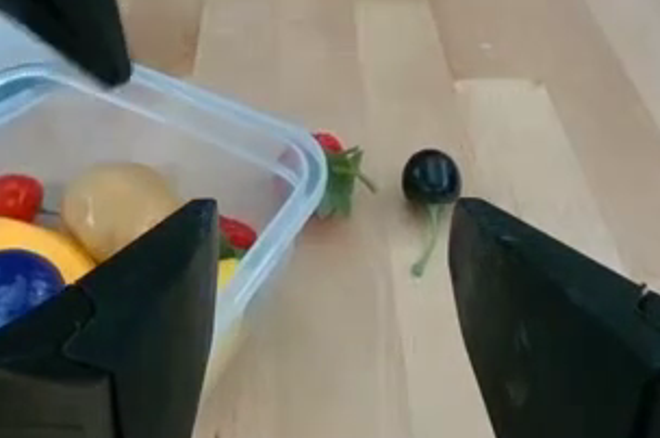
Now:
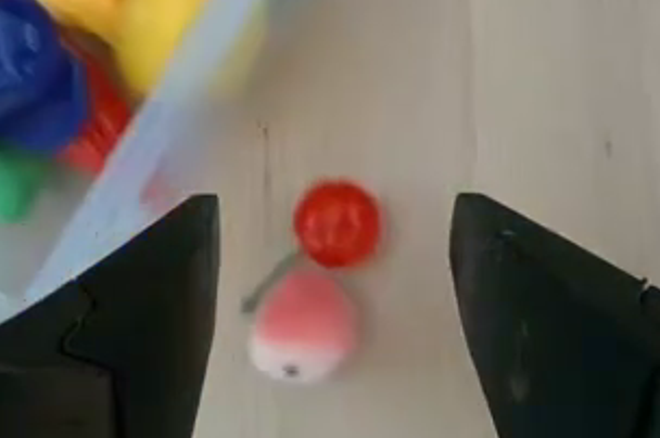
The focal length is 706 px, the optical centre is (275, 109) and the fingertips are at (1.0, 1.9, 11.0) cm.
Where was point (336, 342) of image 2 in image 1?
out of view
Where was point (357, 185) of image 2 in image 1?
out of view
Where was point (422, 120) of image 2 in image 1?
[370, 429]
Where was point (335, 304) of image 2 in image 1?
out of view
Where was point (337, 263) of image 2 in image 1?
out of view
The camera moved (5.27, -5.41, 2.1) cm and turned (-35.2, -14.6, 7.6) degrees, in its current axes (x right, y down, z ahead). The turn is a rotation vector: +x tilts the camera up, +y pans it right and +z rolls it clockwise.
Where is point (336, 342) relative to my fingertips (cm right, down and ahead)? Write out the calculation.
Same point in image 1: out of view, so can't triangulate
Depth by eye: about 18.8 cm
Right of the camera = (x - centre x) * depth / focal length = (336 - 275) * 18.8 / 706 = 1.6 cm
Down from the camera = (y - centre y) * depth / focal length = (342 - 109) * 18.8 / 706 = 6.2 cm
From the fingertips = (right, down, depth) - fingertips = (1.6, 6.2, 18.8) - (1.0, 1.9, 11.0) = (0.6, 4.3, 7.8) cm
Would the fingertips close on that exact spot? no
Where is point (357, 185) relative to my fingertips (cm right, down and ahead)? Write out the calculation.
Same point in image 1: out of view, so can't triangulate
Depth by eye: about 20.2 cm
Right of the camera = (x - centre x) * depth / focal length = (357 - 275) * 20.2 / 706 = 2.3 cm
Down from the camera = (y - centre y) * depth / focal length = (185 - 109) * 20.2 / 706 = 2.2 cm
From the fingertips = (right, down, depth) - fingertips = (2.3, 2.2, 20.2) - (1.0, 1.9, 11.0) = (1.3, 0.3, 9.2) cm
Would the fingertips close on that exact spot? no
